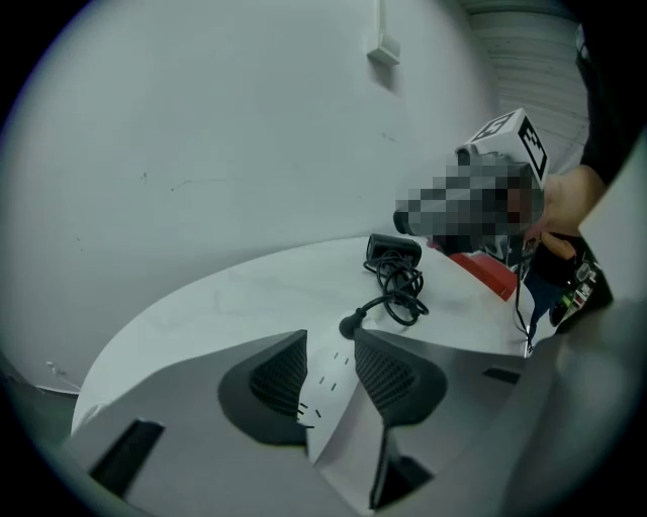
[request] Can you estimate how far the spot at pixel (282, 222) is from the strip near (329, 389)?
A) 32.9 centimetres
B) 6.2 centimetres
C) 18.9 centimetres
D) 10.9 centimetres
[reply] A)
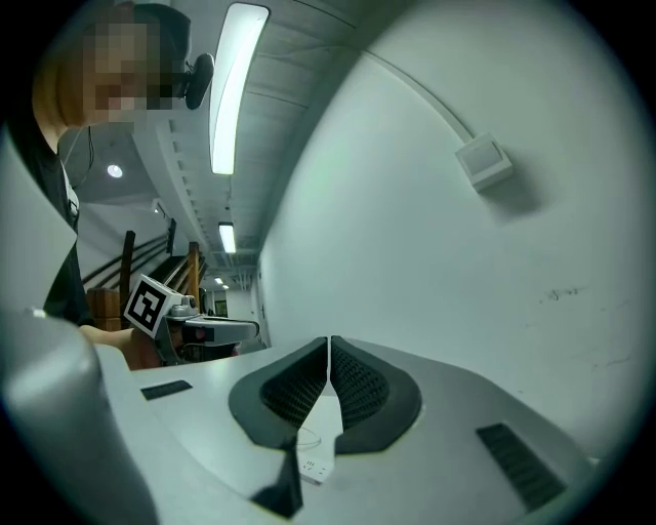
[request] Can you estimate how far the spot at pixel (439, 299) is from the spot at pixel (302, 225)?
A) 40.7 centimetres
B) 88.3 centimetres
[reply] B)
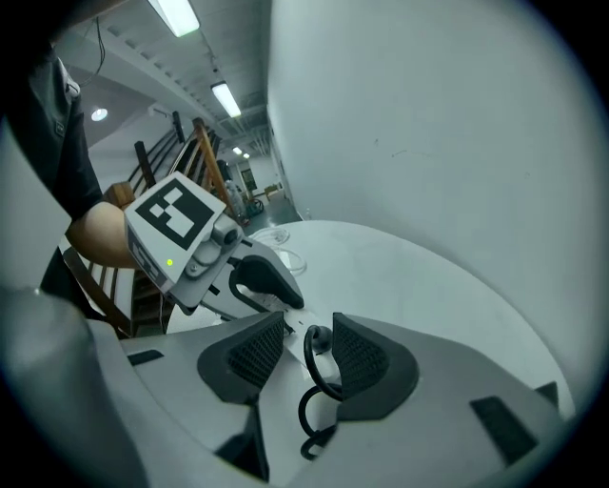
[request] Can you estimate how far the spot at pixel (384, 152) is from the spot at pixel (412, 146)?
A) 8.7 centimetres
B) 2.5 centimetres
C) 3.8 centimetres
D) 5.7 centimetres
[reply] A)
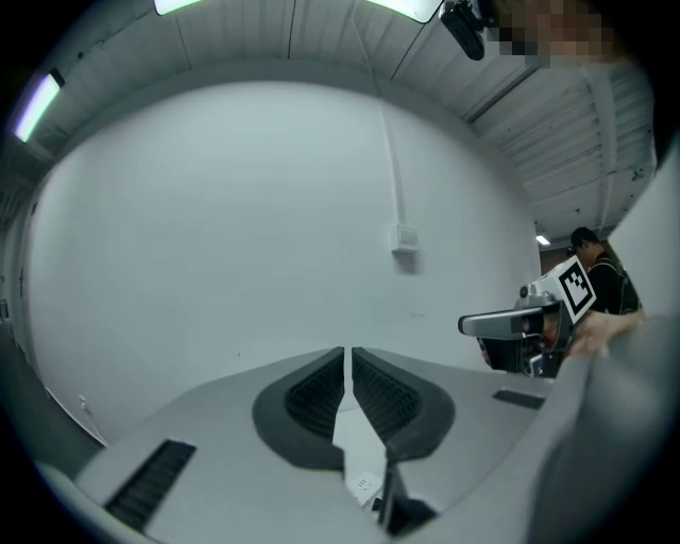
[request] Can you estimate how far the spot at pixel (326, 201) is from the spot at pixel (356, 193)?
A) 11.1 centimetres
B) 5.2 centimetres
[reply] A)
